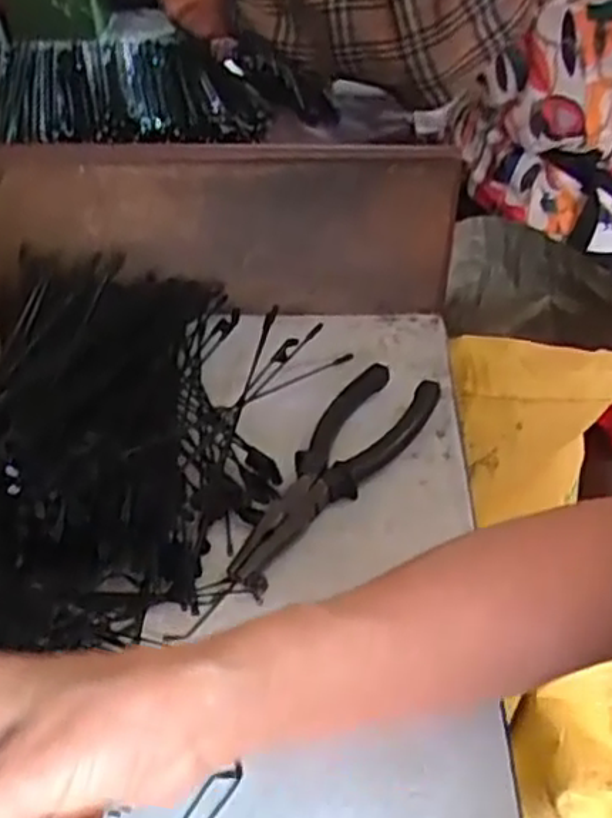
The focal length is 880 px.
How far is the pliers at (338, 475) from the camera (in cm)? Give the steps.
Edges: (431, 379), (230, 581)
Actual size across the line of sight ≈ 16.3 cm
Size in the image = √((431 - 230)² + (581 - 379)²) = 285 px
Distance = focal length × actual size / size in the image = 880 × 16.3 / 285 = 50.3 cm
